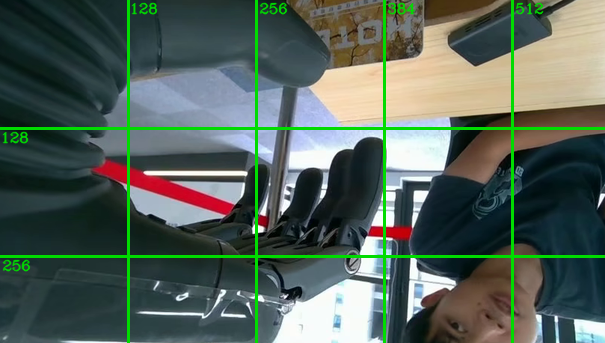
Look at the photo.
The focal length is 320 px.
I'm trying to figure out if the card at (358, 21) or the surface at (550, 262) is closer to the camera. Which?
card at (358, 21)

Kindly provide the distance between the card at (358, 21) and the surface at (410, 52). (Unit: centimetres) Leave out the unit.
2.0

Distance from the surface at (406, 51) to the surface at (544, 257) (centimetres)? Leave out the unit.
47.0

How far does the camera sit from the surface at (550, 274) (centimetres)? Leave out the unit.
42.1

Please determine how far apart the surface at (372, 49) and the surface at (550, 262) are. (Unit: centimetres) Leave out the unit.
47.9

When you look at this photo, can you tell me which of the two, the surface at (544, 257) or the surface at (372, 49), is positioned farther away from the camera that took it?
surface at (544, 257)

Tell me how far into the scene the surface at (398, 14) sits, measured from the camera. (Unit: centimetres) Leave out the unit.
9.6

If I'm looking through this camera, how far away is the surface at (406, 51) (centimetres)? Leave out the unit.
9.4

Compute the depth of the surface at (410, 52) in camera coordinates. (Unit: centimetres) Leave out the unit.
9.3

